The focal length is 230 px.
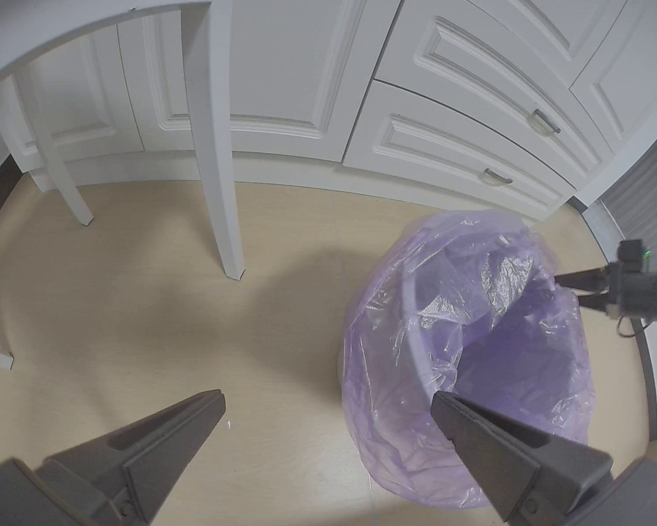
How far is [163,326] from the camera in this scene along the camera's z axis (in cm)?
29.3

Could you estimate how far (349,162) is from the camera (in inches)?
18.55

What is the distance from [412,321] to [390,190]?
490mm

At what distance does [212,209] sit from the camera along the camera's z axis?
9.26 inches

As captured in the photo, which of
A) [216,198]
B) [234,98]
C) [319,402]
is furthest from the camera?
[234,98]

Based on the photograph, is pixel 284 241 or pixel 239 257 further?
pixel 284 241

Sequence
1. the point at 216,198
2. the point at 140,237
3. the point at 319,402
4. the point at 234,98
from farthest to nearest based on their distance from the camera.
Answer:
the point at 140,237 > the point at 234,98 > the point at 319,402 > the point at 216,198

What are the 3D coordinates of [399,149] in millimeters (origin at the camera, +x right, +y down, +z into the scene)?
(147, -241, 449)

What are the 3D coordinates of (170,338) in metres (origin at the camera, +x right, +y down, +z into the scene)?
(-0.237, 0.109, 0.288)

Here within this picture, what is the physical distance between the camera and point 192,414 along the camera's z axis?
0.212ft

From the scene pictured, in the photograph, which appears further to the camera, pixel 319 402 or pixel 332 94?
pixel 332 94

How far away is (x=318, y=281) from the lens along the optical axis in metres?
0.40

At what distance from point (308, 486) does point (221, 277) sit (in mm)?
347

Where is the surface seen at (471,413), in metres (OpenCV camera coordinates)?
(0.051, 0.053, 0.063)

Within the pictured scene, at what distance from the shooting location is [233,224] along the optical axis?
0.27 m

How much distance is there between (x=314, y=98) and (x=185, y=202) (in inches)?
12.58

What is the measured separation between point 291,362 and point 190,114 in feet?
1.05

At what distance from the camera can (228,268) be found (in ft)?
1.12

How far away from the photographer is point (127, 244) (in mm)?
344

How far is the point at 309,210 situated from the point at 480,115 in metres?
0.41

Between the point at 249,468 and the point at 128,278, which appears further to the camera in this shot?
the point at 128,278

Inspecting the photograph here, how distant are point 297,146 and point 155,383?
1.557ft

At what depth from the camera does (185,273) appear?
34.7cm
